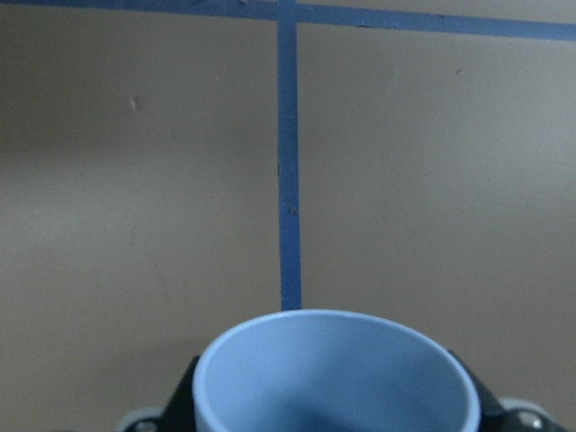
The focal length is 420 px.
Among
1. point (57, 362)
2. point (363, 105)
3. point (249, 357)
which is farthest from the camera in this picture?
point (363, 105)

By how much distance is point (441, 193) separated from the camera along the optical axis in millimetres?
219

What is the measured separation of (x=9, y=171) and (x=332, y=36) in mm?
170

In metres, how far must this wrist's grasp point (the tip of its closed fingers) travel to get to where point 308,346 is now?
0.009

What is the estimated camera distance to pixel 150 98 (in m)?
0.202

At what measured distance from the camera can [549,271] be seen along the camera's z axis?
22.5cm

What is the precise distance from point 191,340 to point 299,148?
0.107 meters

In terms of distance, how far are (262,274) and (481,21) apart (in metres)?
0.182

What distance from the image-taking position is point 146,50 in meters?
0.203

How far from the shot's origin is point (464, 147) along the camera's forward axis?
0.730 feet

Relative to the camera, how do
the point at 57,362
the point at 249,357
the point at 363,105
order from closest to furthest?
the point at 249,357 → the point at 57,362 → the point at 363,105

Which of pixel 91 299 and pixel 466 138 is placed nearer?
pixel 91 299

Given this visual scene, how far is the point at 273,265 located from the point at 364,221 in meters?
0.051

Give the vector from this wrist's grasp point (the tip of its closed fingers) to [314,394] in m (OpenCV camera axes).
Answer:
(-0.002, 0.011, 0.002)

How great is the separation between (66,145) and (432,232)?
0.185 metres

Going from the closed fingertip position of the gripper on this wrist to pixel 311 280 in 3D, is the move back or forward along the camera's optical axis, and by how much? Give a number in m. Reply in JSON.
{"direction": "forward", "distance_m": 0.047}

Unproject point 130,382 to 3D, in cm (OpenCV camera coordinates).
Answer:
(-7.3, 7.7, 19.3)

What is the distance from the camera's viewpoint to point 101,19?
0.201 meters

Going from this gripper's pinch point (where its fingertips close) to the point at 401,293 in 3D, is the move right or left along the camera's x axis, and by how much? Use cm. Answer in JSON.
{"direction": "right", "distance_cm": 4.5}

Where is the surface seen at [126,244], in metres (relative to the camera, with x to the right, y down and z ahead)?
(-0.076, 0.013, 0.197)

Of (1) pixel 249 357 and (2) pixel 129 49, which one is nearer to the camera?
(1) pixel 249 357

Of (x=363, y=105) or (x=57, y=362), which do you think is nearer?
(x=57, y=362)

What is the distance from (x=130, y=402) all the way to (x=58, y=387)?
33 millimetres

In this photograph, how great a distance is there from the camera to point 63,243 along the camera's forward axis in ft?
0.632

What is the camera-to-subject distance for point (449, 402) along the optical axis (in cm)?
11.4

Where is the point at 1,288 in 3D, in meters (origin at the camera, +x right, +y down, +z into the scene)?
(-0.130, 0.032, 0.188)

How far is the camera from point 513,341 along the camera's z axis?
0.219 meters
